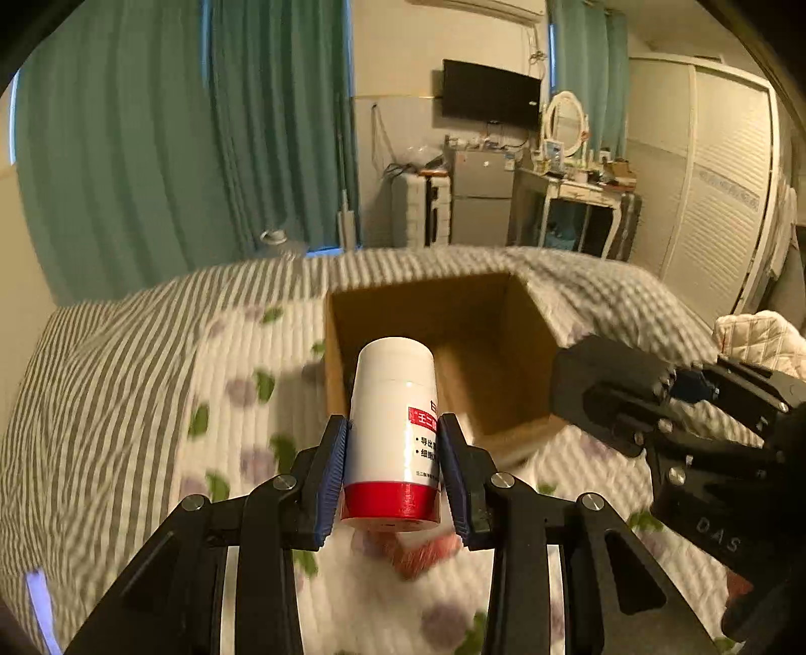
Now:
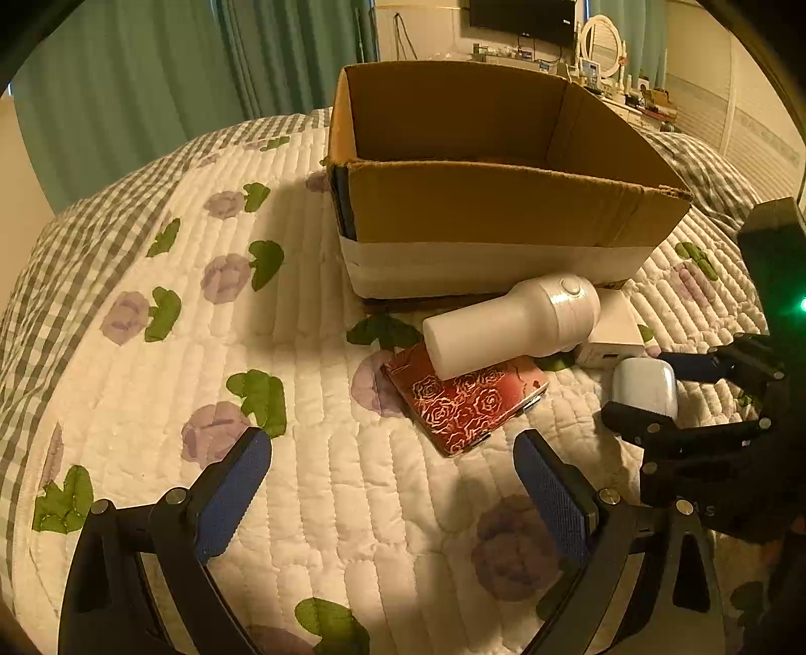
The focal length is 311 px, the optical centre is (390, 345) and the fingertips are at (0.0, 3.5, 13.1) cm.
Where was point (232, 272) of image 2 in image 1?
[261, 461]
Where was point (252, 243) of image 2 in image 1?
[270, 435]
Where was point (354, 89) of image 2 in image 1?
[339, 315]
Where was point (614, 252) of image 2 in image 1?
[518, 452]
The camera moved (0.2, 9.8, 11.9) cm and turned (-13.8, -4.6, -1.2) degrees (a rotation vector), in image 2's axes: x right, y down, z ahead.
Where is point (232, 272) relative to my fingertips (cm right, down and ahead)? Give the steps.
Match in image 1: (261, 461)
Lens distortion: too large to triangulate
Estimated depth ≈ 19.8 cm
Right of the camera ≈ -11.4 cm
Down from the camera ≈ -5.2 cm
From the fingertips = (right, down, depth) - fingertips = (-11.4, -5.2, 19.8) - (0.0, 3.5, 13.1) = (-11.4, -8.7, 6.7) cm
Would closing now pinch that exact spot? no
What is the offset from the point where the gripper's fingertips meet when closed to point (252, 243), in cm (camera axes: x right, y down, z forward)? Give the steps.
Match in image 1: (270, 435)
Lens distortion: too large to triangulate
Estimated depth ≈ 21.5 cm
Right of the camera ≈ -10.8 cm
Down from the camera ≈ -7.9 cm
From the fingertips = (right, down, depth) - fingertips = (-10.8, -7.9, 21.5) - (0.0, 3.5, 13.1) = (-10.8, -11.4, 8.4) cm
Would closing now pinch that exact spot? no
